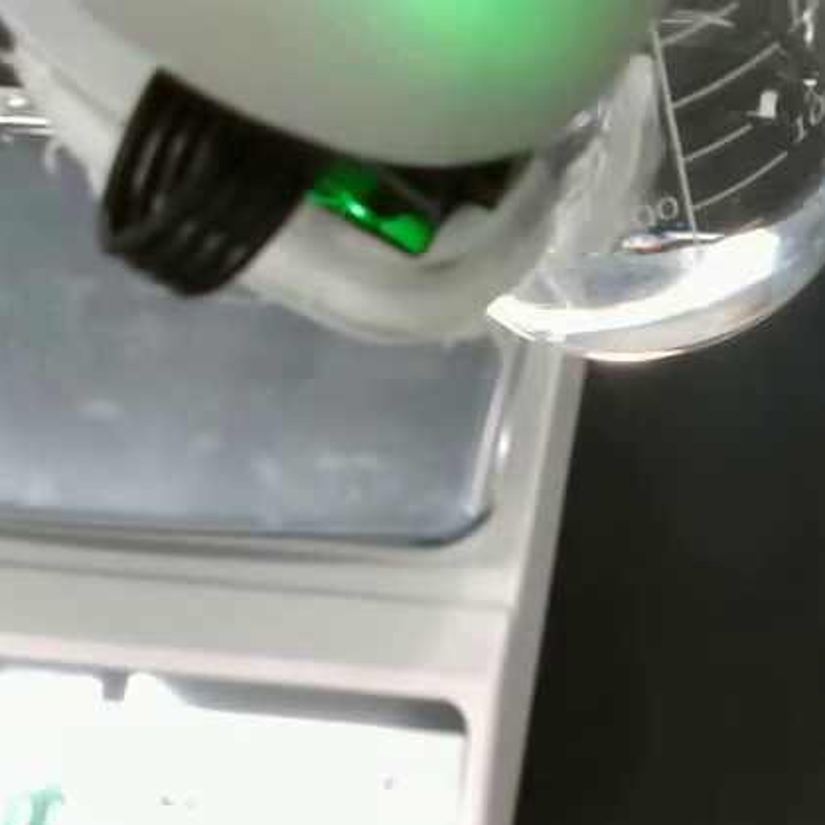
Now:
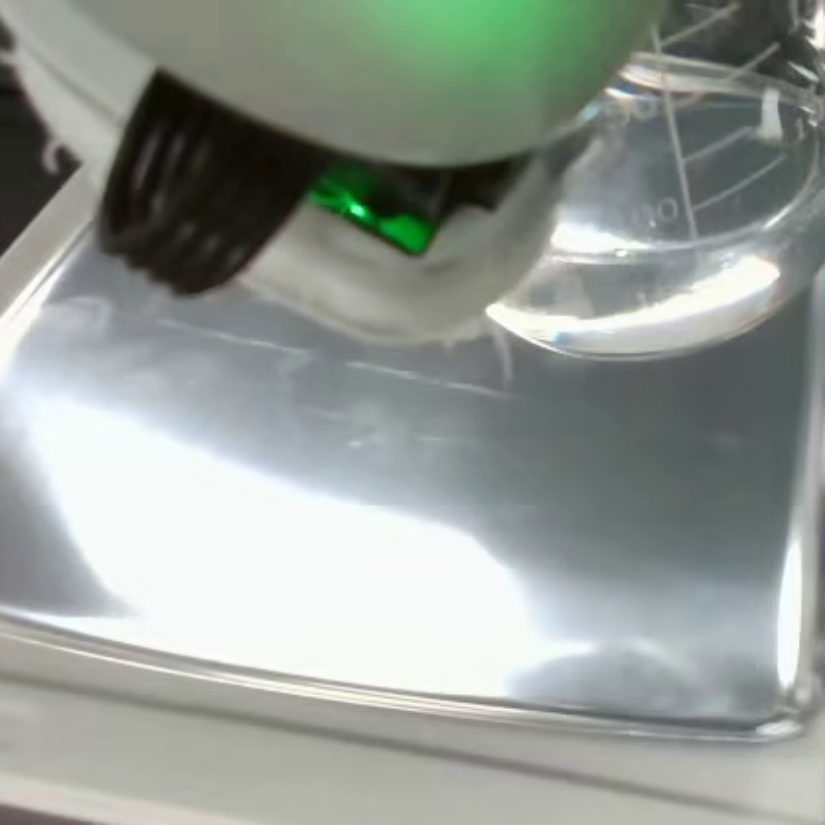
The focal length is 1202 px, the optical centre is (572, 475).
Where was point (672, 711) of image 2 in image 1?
[384, 529]
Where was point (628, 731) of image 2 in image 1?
[352, 550]
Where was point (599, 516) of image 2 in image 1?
[333, 391]
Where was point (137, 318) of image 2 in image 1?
out of view
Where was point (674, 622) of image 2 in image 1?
[389, 465]
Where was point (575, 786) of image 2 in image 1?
[308, 594]
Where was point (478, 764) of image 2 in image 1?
[229, 585]
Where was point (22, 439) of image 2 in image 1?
out of view
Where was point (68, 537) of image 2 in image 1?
out of view
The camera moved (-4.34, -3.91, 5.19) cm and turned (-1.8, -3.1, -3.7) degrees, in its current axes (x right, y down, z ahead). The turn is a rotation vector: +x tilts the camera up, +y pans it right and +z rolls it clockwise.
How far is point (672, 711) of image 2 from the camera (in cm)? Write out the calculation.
Same point in image 1: (384, 529)
Lens distortion: small
Without the rotation = (384, 529) rotated by (1.8, 3.1, 3.7) degrees = (448, 481)
Parallax in y = 481 - 711 = -230 px
Pixels from centre = 481 - 475 = 6 px
Depth = (focal length · move down - pixels from centre · move ahead) / parallax = (1202 · (-3.91) - 6 · 5.19) / (-230) = (-4699.82 - 31.14) / (-230) = -4730.96 / (-230) = 20.6 cm
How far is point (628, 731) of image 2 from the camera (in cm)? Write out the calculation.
Same point in image 1: (352, 550)
Lens distortion: small
Without the rotation = (352, 550) rotated by (1.8, 3.1, 3.7) degrees = (416, 500)
Parallax in y = 500 - 731 = -231 px
Pixels from centre = 500 - 475 = 25 px
Depth = (focal length · move down - pixels from centre · move ahead) / parallax = (1202 · (-3.91) - 25 · 5.19) / (-231) = (-4699.82 - 129.75) / (-231) = -4829.57 / (-231) = 20.9 cm
